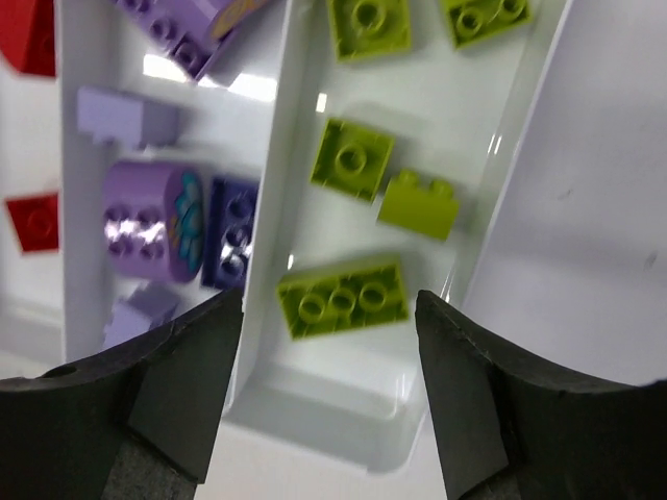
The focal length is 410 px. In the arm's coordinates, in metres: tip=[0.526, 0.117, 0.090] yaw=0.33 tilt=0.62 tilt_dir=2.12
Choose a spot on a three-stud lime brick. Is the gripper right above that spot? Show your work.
Three-stud lime brick: pixel (342, 298)
Going straight down, the gripper lands at: (353, 246)
Offset right in the image ≈ -0.002 m
Offset up in the image ≈ -0.022 m
Image right, in the arm's axes = (cos(yaw), sin(yaw)) = (cos(0.33), sin(0.33)) = (0.946, 0.324)
Image up, in the arm's axes = (-sin(yaw), cos(yaw)) = (-0.324, 0.946)
Move = offset right × image right + offset up × image up = -0.002 × (0.946, 0.324) + (-0.022) × (-0.324, 0.946) = (0.005, -0.021) m
New position = tip + move = (0.526, 0.117) + (0.005, -0.021) = (0.531, 0.096) m
Length of the move = √(0.005² + (-0.021)²) = 0.022 m
Lined up (within 0.02 m)? 0.022 ≥ 0.02, so no
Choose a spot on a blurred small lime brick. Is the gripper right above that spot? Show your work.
Blurred small lime brick: pixel (417, 205)
Going straight down, the gripper lands at: (353, 246)
Offset right in the image ≈ 0.032 m
Offset up in the image ≈ 0.028 m
Image right, in the arm's axes = (cos(yaw), sin(yaw)) = (cos(0.33), sin(0.33)) = (0.946, 0.324)
Image up, in the arm's axes = (-sin(yaw), cos(yaw)) = (-0.324, 0.946)
Move = offset right × image right + offset up × image up = 0.032 × (0.946, 0.324) + 0.028 × (-0.324, 0.946) = (0.021, 0.037) m
New position = tip + move = (0.526, 0.117) + (0.021, 0.037) = (0.547, 0.154) m
Length of the move = √(0.021² + 0.037²) = 0.043 m
Lined up (within 0.02 m)? 0.043 ≥ 0.02, so no
